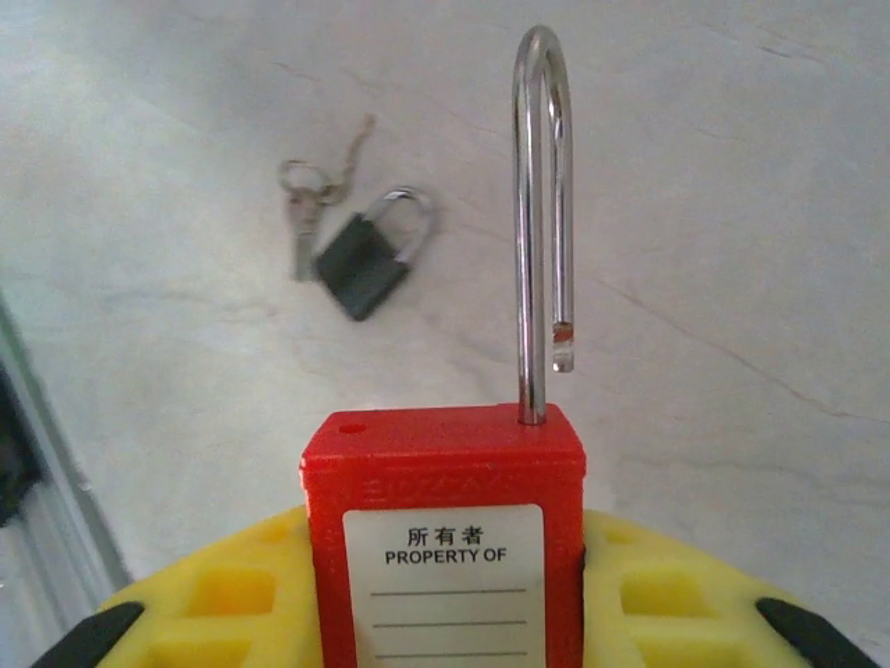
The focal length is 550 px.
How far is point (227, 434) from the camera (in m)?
0.241
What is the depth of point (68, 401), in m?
0.299
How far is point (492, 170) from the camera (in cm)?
19.3
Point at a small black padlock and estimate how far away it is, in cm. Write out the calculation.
Pixel: (359, 267)
Edges: (333, 297), (425, 194)
Size in the image = sqrt((425 - 333)^2 + (297 - 194)^2) = 138 px
Real size: about 5.2 cm
Distance = focal length * real size / size in the image = 550 * 5.2 / 138 = 20.7 cm
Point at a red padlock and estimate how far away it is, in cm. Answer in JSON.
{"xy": [447, 529], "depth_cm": 7.2}
